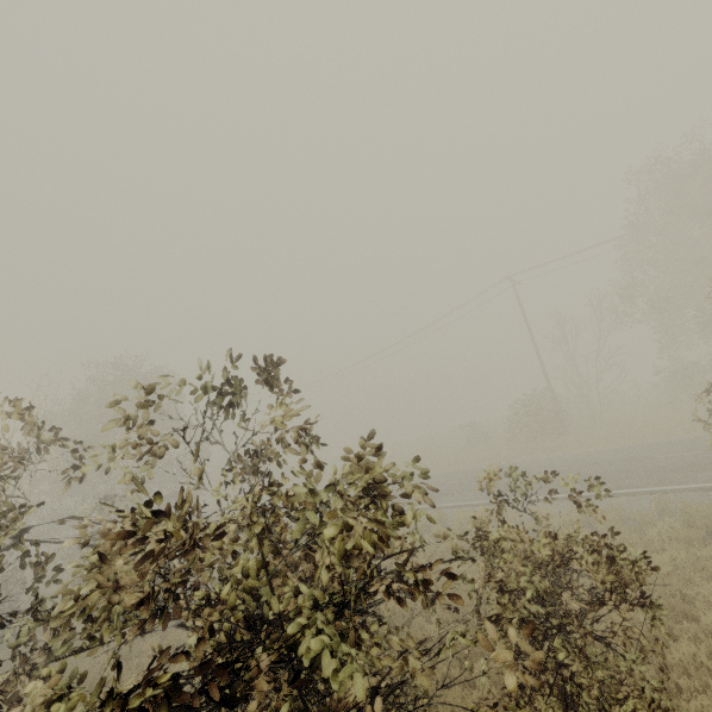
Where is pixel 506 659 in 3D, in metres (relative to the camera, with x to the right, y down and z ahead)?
(0.77, 1.56, 1.94)

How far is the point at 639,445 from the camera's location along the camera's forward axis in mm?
18360

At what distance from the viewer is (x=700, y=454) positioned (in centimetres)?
1452

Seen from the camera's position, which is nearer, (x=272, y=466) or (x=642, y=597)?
(x=642, y=597)

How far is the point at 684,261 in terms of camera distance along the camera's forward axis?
2274 centimetres

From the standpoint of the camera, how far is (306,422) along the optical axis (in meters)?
3.69

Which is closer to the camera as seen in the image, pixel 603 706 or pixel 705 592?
pixel 603 706

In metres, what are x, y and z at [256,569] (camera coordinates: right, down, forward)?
(-0.68, 1.46, 2.56)

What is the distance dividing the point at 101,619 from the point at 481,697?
617 cm

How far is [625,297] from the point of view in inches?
891

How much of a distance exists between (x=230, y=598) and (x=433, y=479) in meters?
23.6

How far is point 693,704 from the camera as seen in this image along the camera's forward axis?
4.88 m

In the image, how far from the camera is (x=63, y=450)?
24.3 metres

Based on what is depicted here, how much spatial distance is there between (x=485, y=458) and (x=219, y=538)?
26867 millimetres

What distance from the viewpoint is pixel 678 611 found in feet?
22.8

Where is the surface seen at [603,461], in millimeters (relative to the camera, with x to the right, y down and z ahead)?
(11124, 4799, 17282)

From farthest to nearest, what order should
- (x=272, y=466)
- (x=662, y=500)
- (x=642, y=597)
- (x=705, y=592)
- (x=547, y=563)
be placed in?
(x=272, y=466) > (x=662, y=500) > (x=705, y=592) > (x=547, y=563) > (x=642, y=597)

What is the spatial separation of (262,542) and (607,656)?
13.7 ft

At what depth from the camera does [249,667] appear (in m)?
2.31

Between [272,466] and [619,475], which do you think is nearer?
[619,475]

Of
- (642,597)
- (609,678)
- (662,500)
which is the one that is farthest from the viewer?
(662,500)
